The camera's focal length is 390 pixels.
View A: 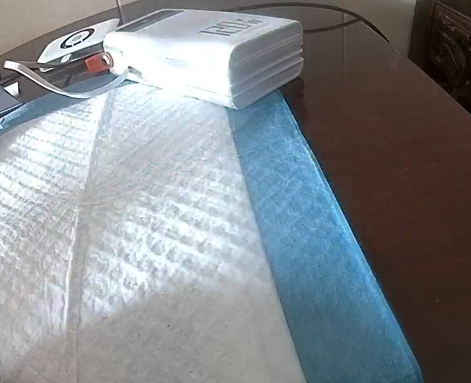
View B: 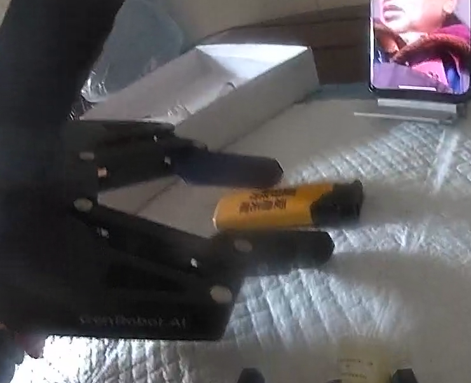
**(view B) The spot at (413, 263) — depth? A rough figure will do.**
15 cm

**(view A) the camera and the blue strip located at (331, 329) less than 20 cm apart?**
Yes

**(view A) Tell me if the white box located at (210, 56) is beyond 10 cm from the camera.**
Yes

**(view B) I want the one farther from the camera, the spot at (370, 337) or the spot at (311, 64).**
The spot at (311, 64)

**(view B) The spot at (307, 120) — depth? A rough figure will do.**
29 cm

